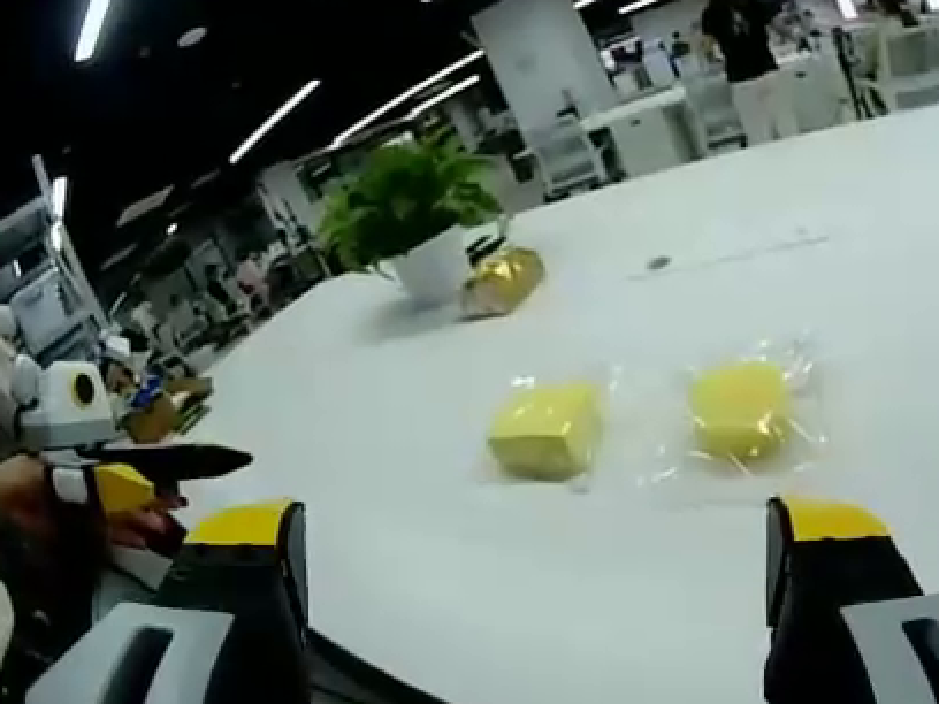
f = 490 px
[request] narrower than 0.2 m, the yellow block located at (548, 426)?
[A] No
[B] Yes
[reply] B
